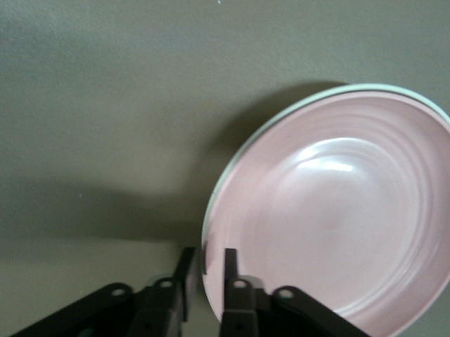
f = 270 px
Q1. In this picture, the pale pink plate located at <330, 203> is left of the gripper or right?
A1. right

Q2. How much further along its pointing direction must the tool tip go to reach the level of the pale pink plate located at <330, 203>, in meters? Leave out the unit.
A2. 0.02

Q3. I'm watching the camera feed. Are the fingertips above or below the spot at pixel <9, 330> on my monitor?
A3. above

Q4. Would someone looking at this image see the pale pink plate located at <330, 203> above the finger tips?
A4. yes

